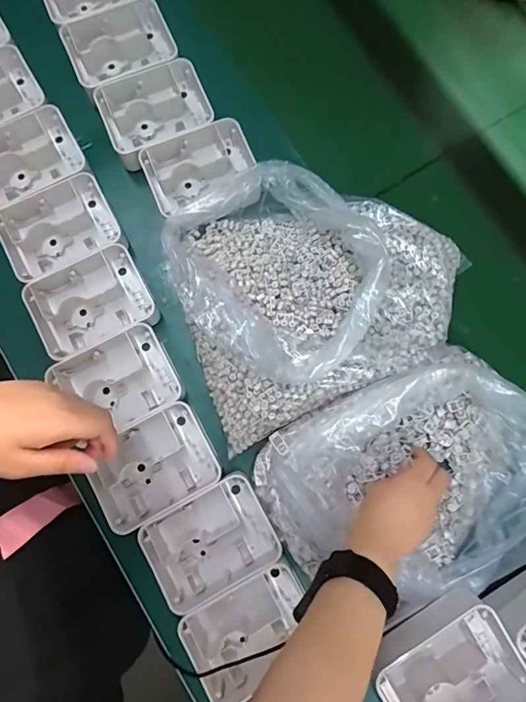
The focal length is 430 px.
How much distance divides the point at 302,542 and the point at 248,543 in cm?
6.2

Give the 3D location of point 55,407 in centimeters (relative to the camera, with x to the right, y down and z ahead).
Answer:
(-15.0, 4.1, 31.3)

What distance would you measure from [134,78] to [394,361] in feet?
1.49

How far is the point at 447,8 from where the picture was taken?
0.64m

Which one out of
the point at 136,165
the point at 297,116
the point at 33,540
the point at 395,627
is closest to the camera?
the point at 33,540

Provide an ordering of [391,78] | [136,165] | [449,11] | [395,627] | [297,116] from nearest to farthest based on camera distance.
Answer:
[395,627] < [136,165] < [449,11] < [391,78] < [297,116]

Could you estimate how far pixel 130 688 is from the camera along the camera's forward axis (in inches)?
20.52

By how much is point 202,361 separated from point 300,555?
0.770 feet

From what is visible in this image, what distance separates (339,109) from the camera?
1023 millimetres

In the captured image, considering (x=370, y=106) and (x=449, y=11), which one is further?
(x=370, y=106)

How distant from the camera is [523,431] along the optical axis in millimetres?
448

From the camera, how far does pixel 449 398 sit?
47.1cm

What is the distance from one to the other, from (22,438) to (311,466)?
26.8 cm

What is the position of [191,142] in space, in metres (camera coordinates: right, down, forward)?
(-0.087, -0.252, 0.523)

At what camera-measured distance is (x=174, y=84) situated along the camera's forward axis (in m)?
0.54

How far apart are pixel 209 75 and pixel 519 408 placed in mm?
926

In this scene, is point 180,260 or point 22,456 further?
point 180,260

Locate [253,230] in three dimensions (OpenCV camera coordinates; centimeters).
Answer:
(-1.1, -14.4, 51.6)

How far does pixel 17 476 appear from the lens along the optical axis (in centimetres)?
30.0

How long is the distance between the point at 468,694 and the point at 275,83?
1116mm

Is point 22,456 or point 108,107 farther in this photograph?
point 108,107

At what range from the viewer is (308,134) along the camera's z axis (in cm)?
108.1

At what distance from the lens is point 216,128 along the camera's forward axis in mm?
516
